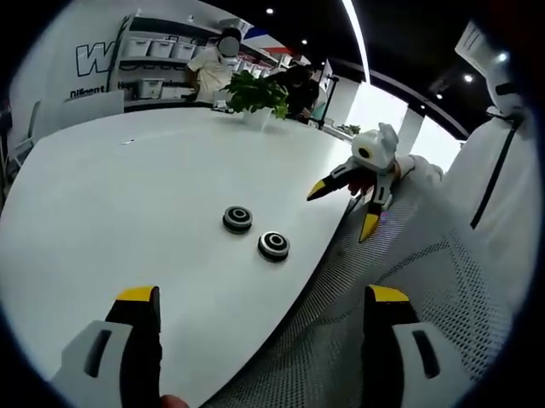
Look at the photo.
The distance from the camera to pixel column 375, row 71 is 3118 mm.
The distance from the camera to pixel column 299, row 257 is 250 mm.
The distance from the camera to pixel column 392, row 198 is 287 mm.
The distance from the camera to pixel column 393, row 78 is 2906 mm.
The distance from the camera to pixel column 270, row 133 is 877 mm.
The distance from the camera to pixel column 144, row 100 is 1527 mm.
